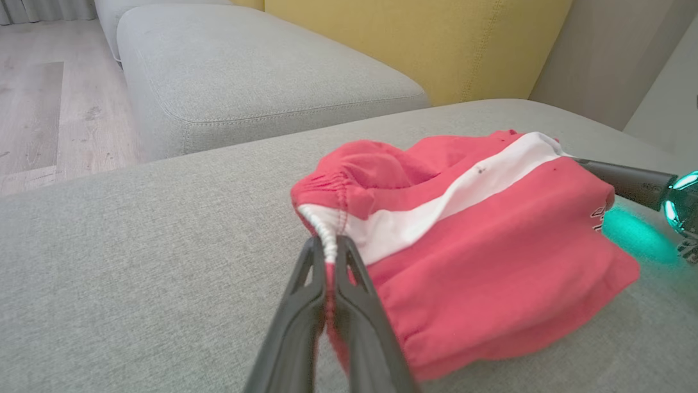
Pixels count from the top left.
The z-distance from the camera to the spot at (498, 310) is 0.134 m.
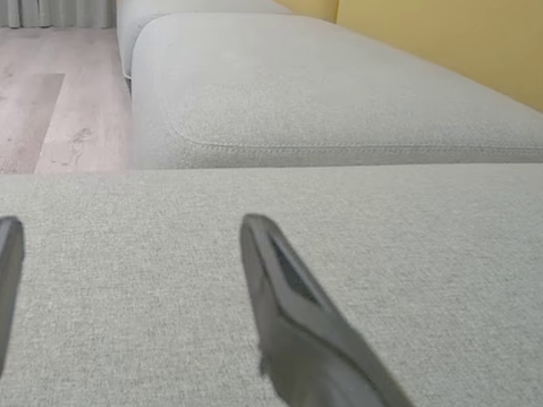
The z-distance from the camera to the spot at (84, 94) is 2.028 m.
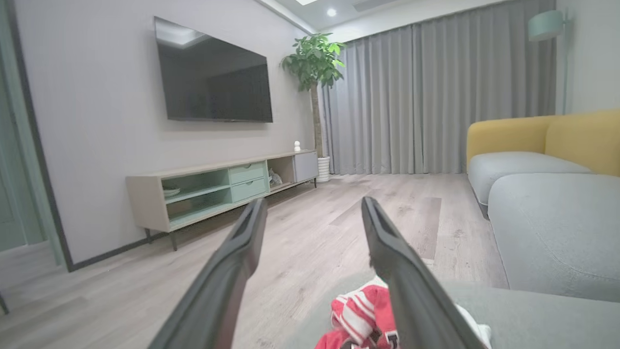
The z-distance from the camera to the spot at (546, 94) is 2.736 m.
